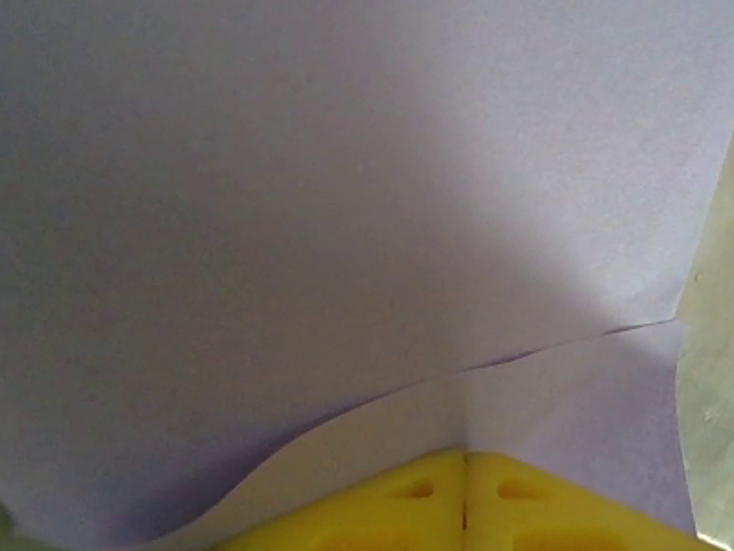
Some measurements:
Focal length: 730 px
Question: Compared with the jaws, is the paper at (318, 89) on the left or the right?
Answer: Left.

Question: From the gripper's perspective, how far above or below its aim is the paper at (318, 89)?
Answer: Up by 0.06 meters.

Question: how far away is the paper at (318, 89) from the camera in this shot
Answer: 0.06 meters.

